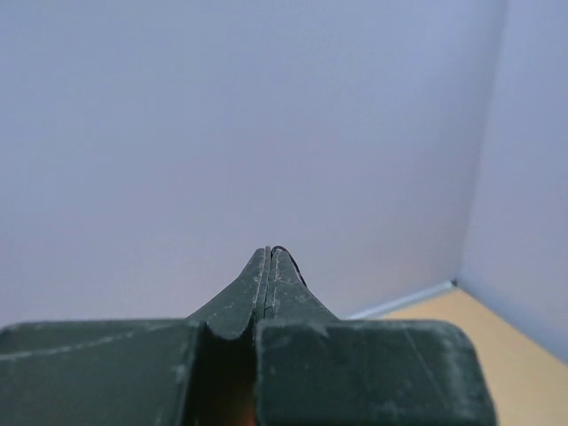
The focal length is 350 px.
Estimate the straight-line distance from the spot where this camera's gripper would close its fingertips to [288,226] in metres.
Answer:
0.601

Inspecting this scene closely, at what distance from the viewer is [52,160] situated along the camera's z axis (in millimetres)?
536

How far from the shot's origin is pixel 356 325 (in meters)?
0.034

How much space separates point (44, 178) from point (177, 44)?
0.974ft

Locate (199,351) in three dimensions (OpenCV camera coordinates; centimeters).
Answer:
(-1.0, 1.5, 3.9)

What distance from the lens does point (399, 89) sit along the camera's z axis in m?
0.709

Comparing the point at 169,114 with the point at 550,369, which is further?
the point at 550,369

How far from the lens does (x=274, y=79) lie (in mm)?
609

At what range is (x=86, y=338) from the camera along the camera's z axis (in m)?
0.033

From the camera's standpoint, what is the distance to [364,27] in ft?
2.062

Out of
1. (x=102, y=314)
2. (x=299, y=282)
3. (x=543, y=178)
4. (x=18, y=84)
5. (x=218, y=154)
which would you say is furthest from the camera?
(x=543, y=178)

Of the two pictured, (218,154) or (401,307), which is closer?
(218,154)

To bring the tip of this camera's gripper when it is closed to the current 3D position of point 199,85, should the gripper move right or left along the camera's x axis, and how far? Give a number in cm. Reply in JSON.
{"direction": "left", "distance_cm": 13.8}

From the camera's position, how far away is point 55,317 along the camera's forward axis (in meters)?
0.640

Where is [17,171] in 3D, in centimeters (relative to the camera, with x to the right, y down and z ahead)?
(-41.2, -7.1, 52.5)

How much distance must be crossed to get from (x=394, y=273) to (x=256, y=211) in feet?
1.491

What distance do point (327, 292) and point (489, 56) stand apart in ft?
2.146

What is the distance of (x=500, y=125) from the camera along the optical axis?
32.15 inches

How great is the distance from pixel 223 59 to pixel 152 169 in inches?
8.60

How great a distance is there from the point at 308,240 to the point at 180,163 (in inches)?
12.97

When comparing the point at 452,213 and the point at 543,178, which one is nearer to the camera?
the point at 543,178

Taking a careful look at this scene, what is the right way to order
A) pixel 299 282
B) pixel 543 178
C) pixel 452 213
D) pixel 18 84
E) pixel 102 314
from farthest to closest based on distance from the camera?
pixel 452 213 → pixel 543 178 → pixel 102 314 → pixel 18 84 → pixel 299 282

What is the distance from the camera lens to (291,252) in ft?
2.566

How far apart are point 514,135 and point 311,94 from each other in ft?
1.640

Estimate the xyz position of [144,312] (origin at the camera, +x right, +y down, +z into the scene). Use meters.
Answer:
(-0.292, 0.194, 0.707)

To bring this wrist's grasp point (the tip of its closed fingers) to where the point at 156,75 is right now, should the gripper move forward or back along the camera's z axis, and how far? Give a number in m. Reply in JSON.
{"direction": "forward", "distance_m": 0.391}

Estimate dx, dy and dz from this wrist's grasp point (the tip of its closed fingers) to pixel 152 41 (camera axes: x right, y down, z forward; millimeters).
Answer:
(-197, -283, 370)
